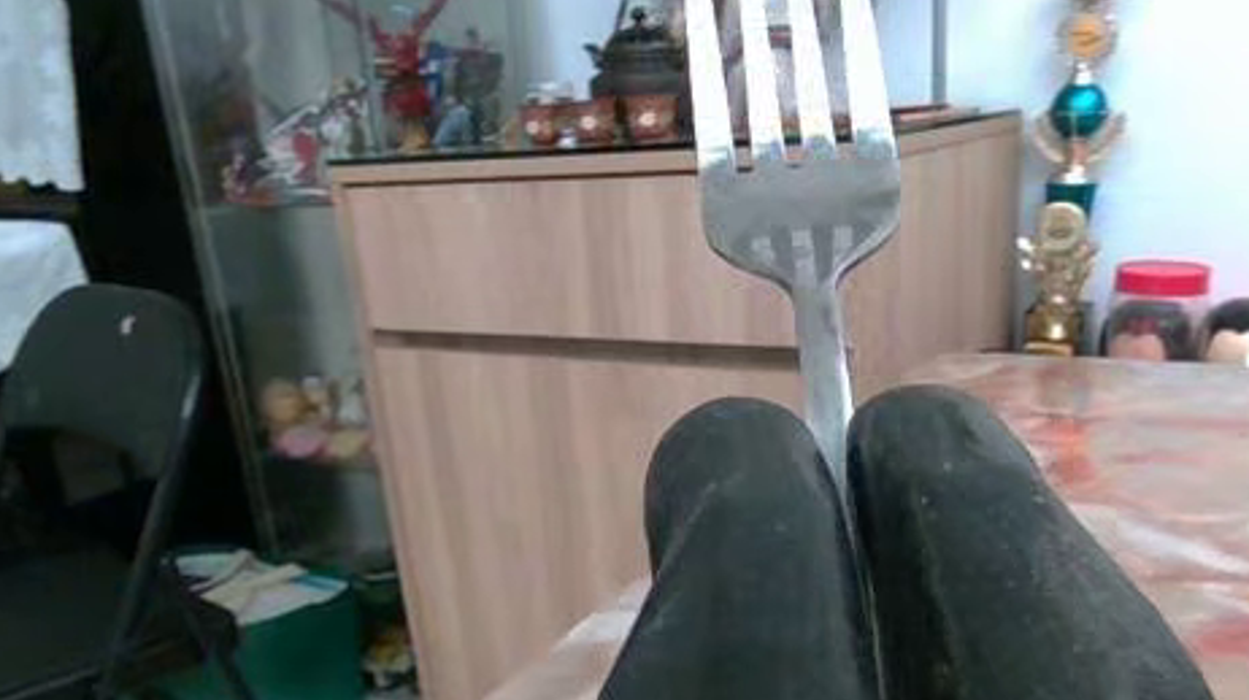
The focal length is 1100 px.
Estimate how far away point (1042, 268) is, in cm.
128.4
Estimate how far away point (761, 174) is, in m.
0.116
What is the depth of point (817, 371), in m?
0.113
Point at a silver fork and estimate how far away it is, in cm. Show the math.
Location: (801, 214)
Opposite edges: (700, 196), (900, 177)
Apparent size = sqrt((900 - 700)**2 + (196 - 177)**2) = 201 px
Physical size ~ 2.2 cm
Distance from the camera = focal length * physical size / apparent size = 1100 * 2.2 / 201 = 12.0 cm
